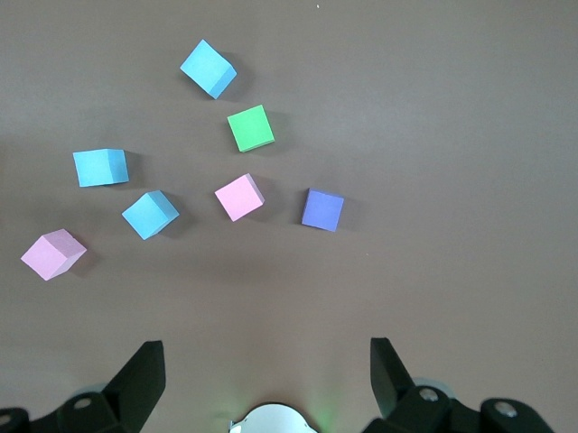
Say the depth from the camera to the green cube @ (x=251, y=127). Approximately 0.578 m.
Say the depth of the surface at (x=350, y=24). Approximately 0.602 m.
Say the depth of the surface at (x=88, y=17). Approximately 0.609 m.
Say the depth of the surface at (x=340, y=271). Approximately 0.676 m.
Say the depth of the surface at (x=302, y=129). Approximately 0.633 m.
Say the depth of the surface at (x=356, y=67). Approximately 0.613 m.
